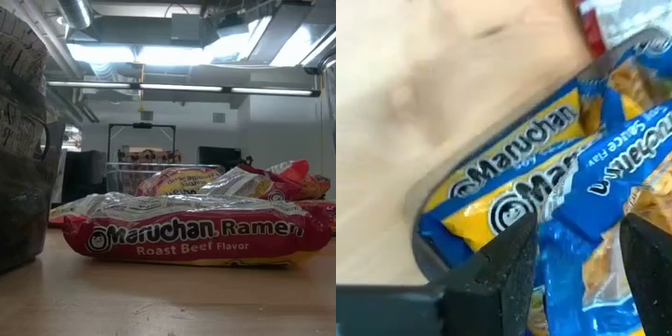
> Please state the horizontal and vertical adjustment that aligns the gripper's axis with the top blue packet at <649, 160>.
right 3.5 centimeters, up 1.4 centimeters
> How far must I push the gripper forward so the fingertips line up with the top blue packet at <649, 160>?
3.2 centimeters
